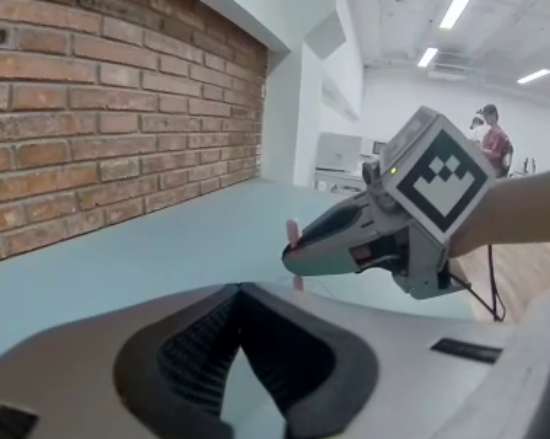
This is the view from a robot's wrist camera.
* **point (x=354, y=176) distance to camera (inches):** 53
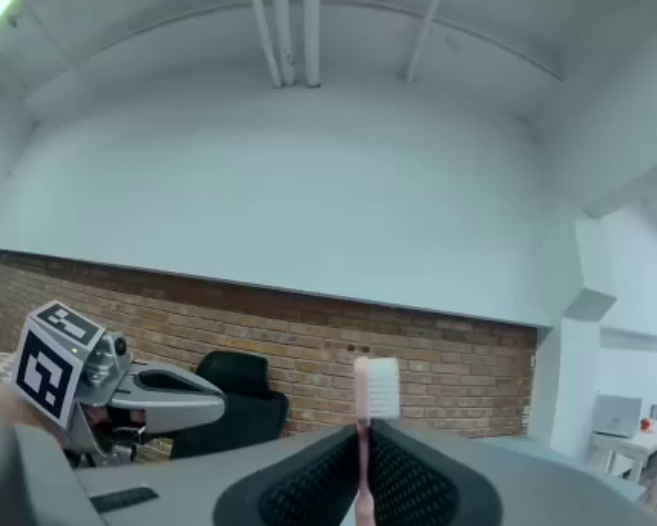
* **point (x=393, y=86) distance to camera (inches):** 56
